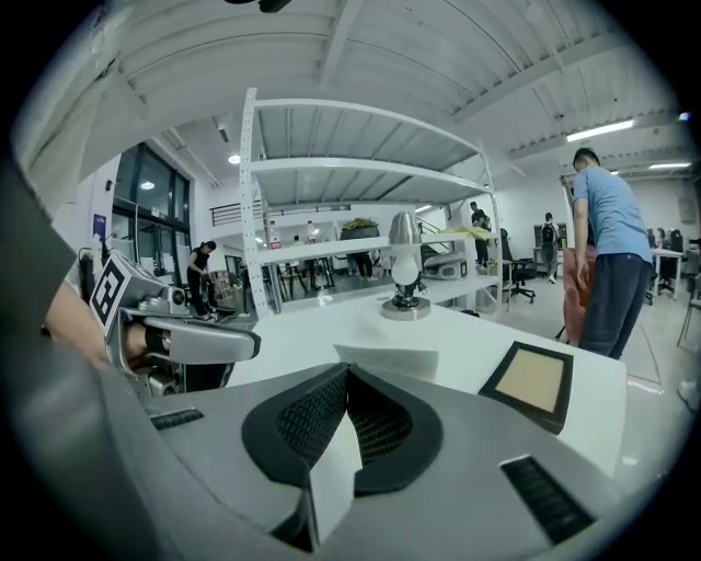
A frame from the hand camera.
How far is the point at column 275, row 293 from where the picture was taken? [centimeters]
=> Around 117.1 centimeters.
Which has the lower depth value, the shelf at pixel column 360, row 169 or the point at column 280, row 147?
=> The shelf at pixel column 360, row 169 is closer.
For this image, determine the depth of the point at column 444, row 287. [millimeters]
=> Depth: 1168 millimeters.
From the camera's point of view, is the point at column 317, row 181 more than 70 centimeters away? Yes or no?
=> Yes
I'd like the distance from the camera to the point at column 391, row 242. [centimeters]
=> I'd estimate 27.7 centimeters.
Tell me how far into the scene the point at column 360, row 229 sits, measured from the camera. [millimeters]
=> It's roughly 1099 millimeters from the lens.
